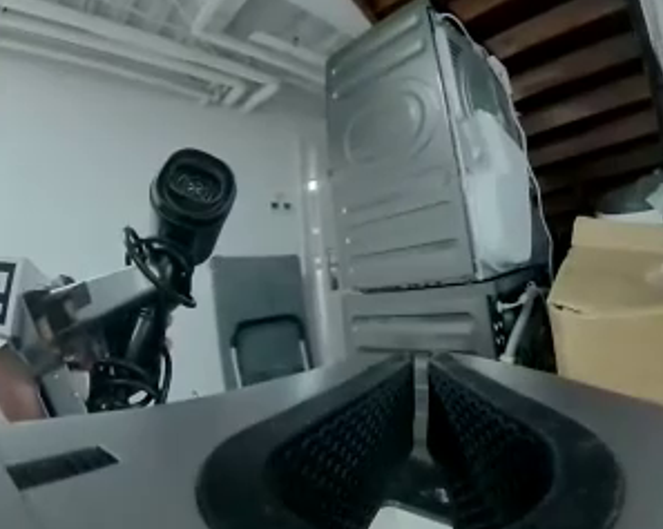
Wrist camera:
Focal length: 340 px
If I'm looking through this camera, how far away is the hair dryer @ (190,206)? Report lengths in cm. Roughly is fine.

27 cm

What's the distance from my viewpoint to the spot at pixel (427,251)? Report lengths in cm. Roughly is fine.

83 cm

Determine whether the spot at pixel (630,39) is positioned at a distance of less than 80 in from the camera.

Yep

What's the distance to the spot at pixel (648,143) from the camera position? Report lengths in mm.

1365 mm

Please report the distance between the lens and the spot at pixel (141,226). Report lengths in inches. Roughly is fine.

81 in

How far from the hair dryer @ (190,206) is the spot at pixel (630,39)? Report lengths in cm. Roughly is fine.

197 cm

